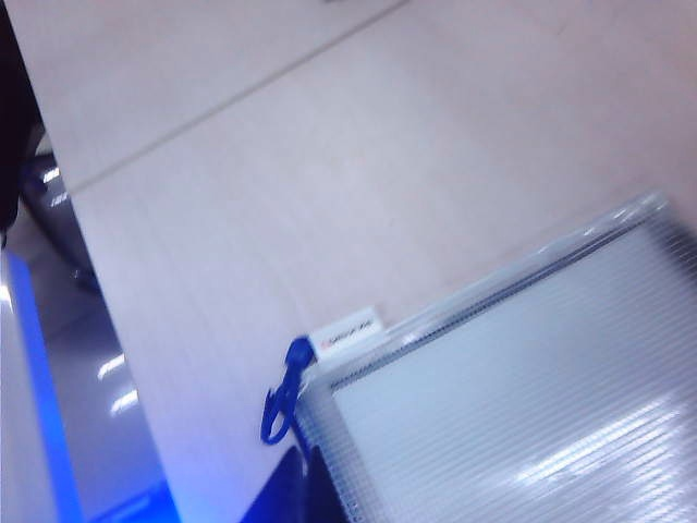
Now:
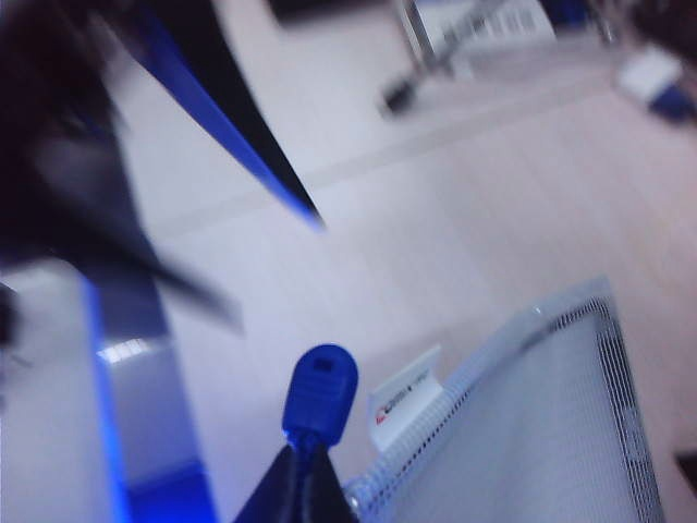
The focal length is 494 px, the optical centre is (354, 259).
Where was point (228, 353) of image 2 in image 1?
[173, 309]
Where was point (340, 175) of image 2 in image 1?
[278, 75]
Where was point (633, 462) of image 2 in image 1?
out of view
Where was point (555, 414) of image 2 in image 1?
[600, 292]
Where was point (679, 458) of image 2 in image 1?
out of view
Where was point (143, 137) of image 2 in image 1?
[54, 95]
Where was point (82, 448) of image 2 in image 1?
[24, 452]
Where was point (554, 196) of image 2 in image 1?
[550, 26]
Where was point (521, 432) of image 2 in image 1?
[555, 324]
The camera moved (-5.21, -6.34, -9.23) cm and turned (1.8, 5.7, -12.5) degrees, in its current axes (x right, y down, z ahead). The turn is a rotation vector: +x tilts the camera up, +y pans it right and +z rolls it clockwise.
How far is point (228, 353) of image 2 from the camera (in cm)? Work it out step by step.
In image 1: (173, 309)
Lens distortion: small
Corrected for the turn = (173, 309) rotated by (-1.8, -5.7, 12.5) degrees = (106, 279)
Disparity in x = 106 - 228 = -122 px
Pixels from centre = 106 - 354 = -248 px
Depth = (focal length · move right - pixels from centre · move ahead) / disparity = (494 · (-5.21) - (-248) · (-9.23)) / (-122) = (-2573.74 - 2289.04) / (-122) = -4862.78 / (-122) = 39.9 cm
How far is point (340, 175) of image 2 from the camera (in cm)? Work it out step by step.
In image 1: (278, 75)
Lens distortion: small
Corrected for the turn = (278, 75) rotated by (-1.8, -5.7, 12.5) degrees = (269, 72)
Disparity in y = 72 - 175 = -103 px
Pixels from centre = 72 - 259 = -187 px
Depth = (focal length · move down - pixels from centre · move ahead) / disparity = (494 · (-6.34) - (-187) · (-9.23)) / (-103) = (-3131.96 - 1726.01) / (-103) = -4857.97 / (-103) = 47.2 cm
